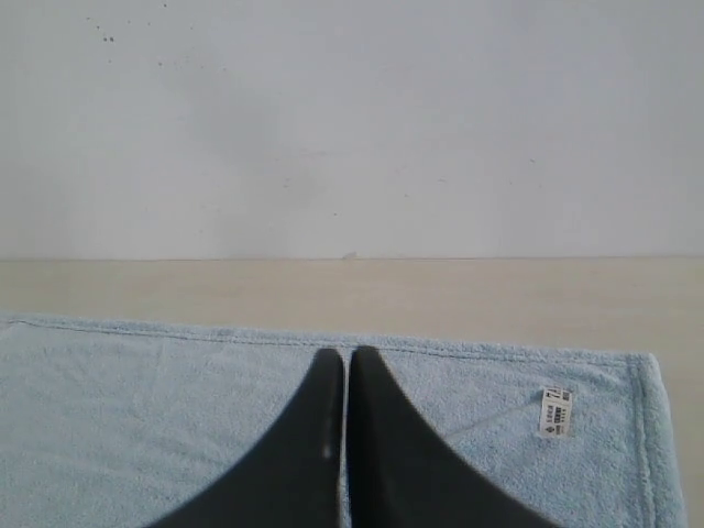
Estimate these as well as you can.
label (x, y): [556, 413]
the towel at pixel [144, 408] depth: 19.5 inches
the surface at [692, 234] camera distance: 23.7 inches
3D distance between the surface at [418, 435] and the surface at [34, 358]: 25.3 inches
